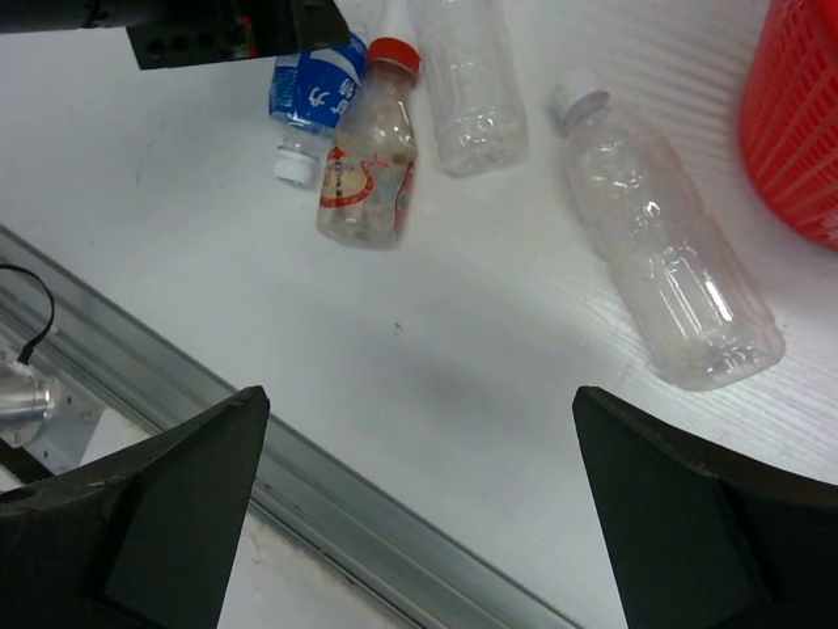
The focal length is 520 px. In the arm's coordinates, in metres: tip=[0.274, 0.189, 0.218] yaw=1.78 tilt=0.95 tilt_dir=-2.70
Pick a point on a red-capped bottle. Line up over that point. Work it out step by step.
Red-capped bottle: at (368, 157)
Spot straight below the gripper: (522, 372)
Error right in the picture: about -0.096 m
Error up in the picture: about 0.149 m
Picture right, in the arm's axes = (cos(yaw), sin(yaw)) = (cos(1.78), sin(1.78)) = (-0.208, 0.978)
Picture up, in the arm's axes = (-sin(yaw), cos(yaw)) = (-0.978, -0.208)
Move = error right * picture right + error up * picture up = -0.096 * (-0.208, 0.978) + 0.149 * (-0.978, -0.208) = (-0.126, -0.125) m
Goal = tip + move = (0.274, 0.189) + (-0.126, -0.125) = (0.148, 0.064) m
Length of the move = sqrt((-0.126)^2 + (-0.125)^2) = 0.177 m
Lined up before the move (within 0.02 m)? 0.177 >= 0.02, so no
